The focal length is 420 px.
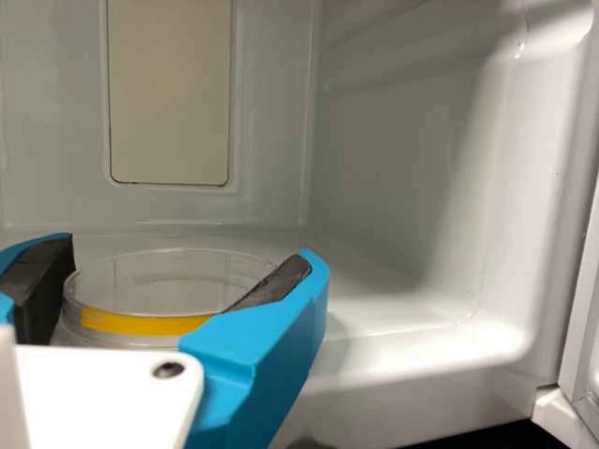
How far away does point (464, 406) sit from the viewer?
147 mm

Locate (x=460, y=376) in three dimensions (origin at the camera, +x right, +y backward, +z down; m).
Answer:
(0.055, -0.144, 0.052)

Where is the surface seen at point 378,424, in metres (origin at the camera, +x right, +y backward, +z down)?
(0.026, -0.137, 0.065)

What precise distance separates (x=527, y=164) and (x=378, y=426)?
11.1 cm

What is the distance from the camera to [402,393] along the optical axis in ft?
0.452

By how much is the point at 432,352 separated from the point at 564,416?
0.050 m

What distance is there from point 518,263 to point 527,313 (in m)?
0.019

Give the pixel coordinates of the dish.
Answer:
[173,281]

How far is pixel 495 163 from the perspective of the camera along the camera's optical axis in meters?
0.177

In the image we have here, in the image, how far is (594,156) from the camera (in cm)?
15.0

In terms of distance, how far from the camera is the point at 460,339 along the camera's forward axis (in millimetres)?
160

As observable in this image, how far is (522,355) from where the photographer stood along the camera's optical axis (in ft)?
0.502

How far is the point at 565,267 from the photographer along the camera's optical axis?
6.05 inches

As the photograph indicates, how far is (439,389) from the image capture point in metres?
0.142

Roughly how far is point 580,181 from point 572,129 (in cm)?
1.9
